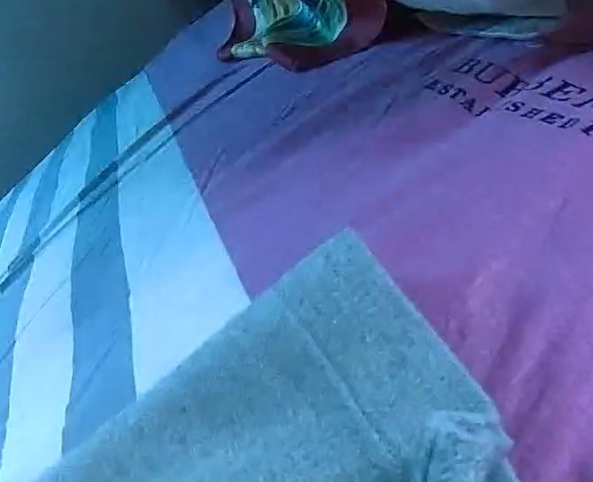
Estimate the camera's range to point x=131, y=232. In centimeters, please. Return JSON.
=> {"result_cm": 46.7}
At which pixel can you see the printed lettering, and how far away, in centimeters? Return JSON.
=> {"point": [562, 112], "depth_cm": 25.8}
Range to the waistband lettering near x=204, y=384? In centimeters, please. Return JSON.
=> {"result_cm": null}
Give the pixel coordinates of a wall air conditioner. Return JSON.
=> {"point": null}
